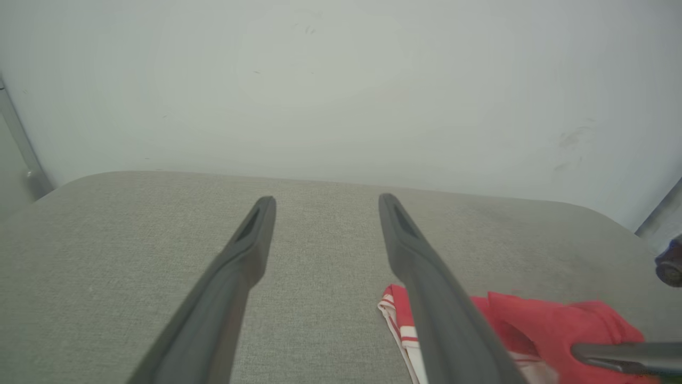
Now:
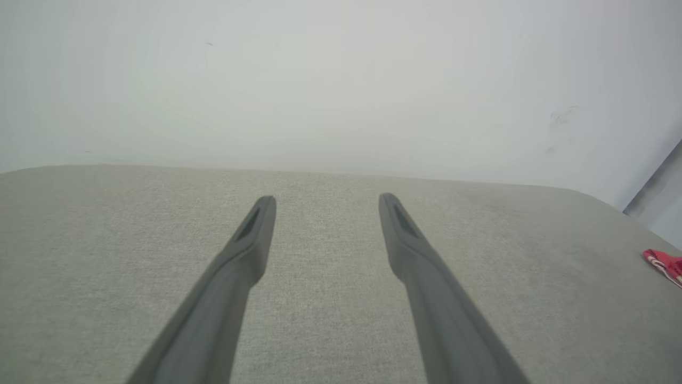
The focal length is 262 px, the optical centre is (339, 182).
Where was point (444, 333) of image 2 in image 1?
on the gripper
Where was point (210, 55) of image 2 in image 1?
[255, 82]
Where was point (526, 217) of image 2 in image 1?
[528, 228]
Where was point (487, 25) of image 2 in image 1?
[497, 55]
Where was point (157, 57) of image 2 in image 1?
[212, 83]
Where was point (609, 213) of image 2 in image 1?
[609, 228]
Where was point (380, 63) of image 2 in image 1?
[400, 89]
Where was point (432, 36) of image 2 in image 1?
[447, 65]
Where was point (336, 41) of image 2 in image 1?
[362, 71]
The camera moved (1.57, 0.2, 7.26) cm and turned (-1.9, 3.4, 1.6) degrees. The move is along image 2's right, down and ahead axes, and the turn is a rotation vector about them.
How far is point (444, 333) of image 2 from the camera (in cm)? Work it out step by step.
Match in image 1: it moves with the camera, so can't triangulate
Depth by eye ≈ 5.7 cm
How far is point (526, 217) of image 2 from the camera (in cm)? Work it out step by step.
Match in image 1: (528, 228)
Lens distortion: small
Without the rotation = (528, 228) rotated by (1.9, -3.4, -1.6) degrees = (506, 213)
Shift in x = 506 - 526 = -20 px
Pixels from centre = 506 - 339 = 167 px
Depth = (focal length * move right - pixels from centre * move ahead) / shift = (262 * 1.57 - 167 * 7.26) / (-20) = (411.34 - 1212.42) / (-20) = -801.08 / (-20) = 40.1 cm
